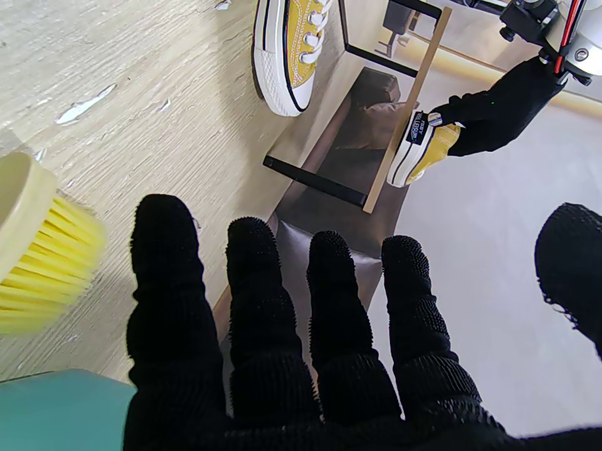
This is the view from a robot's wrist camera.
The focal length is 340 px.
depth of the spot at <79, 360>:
288 millimeters
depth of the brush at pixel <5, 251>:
156 millimeters
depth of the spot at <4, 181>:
158 millimeters
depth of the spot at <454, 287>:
564 millimeters
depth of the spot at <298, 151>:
627 millimeters
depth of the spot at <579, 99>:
799 millimeters
